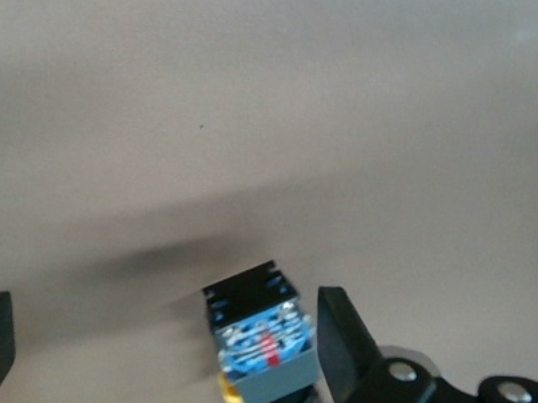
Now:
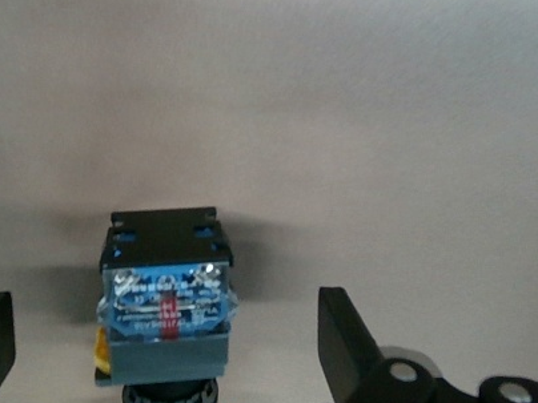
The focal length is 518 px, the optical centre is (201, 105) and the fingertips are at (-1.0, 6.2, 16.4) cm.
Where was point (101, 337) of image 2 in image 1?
[227, 379]
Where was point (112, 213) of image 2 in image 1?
[202, 289]
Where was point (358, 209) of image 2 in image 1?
[373, 225]
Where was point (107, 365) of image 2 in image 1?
[236, 399]
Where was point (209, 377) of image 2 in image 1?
[310, 383]
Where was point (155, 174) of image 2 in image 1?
[223, 251]
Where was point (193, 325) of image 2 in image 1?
[288, 349]
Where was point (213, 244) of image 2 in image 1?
[282, 287]
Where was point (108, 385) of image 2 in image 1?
out of view
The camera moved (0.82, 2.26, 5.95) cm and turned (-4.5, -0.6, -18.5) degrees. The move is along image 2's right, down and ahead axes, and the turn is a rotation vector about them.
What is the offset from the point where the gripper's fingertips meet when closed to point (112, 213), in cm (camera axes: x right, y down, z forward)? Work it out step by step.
Match in image 1: (202, 289)
Lens distortion: small
Without the rotation = (202, 289) rotated by (4.5, 0.6, 18.5) degrees = (157, 237)
Parallax in x = 157 − 112 = 45 px
Pixels from centre = 157 − 201 = -44 px
Depth = (focal length × move right − pixels from centre × move ahead) ÷ parallax = (518 × 0.82 − (-44) × 5.95) ÷ 45 = (424.76 − (-261.8)) ÷ 45 = 686.56 ÷ 45 = 15.3 cm
Right of the camera = (x − centre x) × depth ÷ focal length = (112 − 201) × 15.3 ÷ 518 = -2.6 cm
Down from the camera = (y − centre y) × depth ÷ focal length = (213 − 105) × 15.3 ÷ 518 = 3.2 cm
From the fingertips = (right, down, depth) − fingertips = (-2.6, 3.2, 15.3) − (-1.0, 6.2, 16.4) = (-1.6, -3.0, -1.1) cm
If I closed now, would that point be between the fingertips? no
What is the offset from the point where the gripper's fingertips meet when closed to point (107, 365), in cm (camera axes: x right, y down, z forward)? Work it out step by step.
Match in image 1: (236, 399)
Lens distortion: small
Without the rotation = (236, 399) rotated by (4.5, 0.6, 18.5) degrees = (155, 345)
Parallax in x = 155 − 107 = 48 px
Pixels from centre = 155 − 201 = -46 px
Depth = (focal length × move right − pixels from centre × move ahead) ÷ parallax = (518 × 0.82 − (-46) × 5.95) ÷ 48 = (424.76 − (-273.7)) ÷ 48 = 698.46 ÷ 48 = 14.6 cm
Right of the camera = (x − centre x) × depth ÷ focal length = (107 − 201) × 14.6 ÷ 518 = -2.6 cm
Down from the camera = (y − centre y) × depth ÷ focal length = (365 − 105) × 14.6 ÷ 518 = 7.3 cm
From the fingertips = (right, down, depth) − fingertips = (-2.6, 7.3, 14.6) − (-1.0, 6.2, 16.4) = (-1.6, 1.1, -1.8) cm
If I closed now, would that point be between the fingertips? yes
